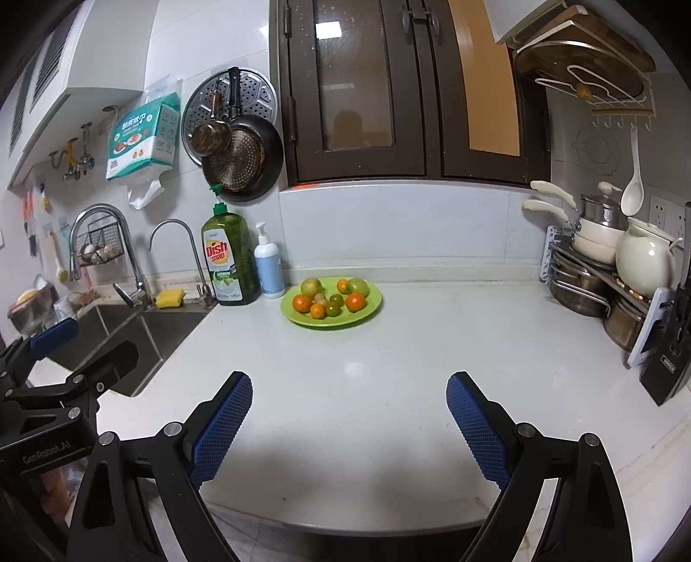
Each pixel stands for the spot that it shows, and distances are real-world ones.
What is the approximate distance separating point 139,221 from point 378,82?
0.850 m

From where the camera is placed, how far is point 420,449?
0.882 feet

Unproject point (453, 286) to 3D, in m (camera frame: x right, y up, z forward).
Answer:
(0.267, 0.027, 0.643)

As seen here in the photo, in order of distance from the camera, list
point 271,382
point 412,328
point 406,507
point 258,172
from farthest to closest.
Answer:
point 258,172 → point 412,328 → point 271,382 → point 406,507

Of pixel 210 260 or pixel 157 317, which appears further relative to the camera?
pixel 157 317

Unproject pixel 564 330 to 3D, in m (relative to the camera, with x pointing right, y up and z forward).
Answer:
(0.458, -0.072, 0.425)

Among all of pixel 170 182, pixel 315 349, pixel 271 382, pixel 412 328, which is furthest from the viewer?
pixel 170 182

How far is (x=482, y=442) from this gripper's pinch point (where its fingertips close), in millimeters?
73

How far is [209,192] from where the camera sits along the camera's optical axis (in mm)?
613

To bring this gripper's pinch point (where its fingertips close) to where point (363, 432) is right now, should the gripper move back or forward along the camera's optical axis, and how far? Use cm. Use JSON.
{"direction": "forward", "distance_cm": 17.1}

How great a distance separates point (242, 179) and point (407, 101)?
17.94 inches

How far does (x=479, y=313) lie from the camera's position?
0.521m

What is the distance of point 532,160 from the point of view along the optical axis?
55.3 cm

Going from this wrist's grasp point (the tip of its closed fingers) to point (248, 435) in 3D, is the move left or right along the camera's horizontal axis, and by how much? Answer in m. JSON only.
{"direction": "left", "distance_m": 0.132}

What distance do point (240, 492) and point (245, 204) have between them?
2.072 feet

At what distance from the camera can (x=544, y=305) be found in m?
0.519

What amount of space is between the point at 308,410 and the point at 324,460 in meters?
0.083

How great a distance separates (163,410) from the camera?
0.322m

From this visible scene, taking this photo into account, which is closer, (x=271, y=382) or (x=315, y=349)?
(x=271, y=382)

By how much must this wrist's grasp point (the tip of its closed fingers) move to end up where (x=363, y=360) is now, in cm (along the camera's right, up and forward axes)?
(2.3, -6.6, 29.7)

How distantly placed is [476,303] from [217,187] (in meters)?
0.648

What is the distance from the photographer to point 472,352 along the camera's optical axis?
0.415 meters

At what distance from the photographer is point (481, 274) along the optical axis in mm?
646

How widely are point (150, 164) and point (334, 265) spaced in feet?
1.868

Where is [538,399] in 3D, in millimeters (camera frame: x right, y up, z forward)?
(279, -151, 298)

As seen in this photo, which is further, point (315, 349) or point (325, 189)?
point (325, 189)

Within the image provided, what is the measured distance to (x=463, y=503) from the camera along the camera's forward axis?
0.196 m
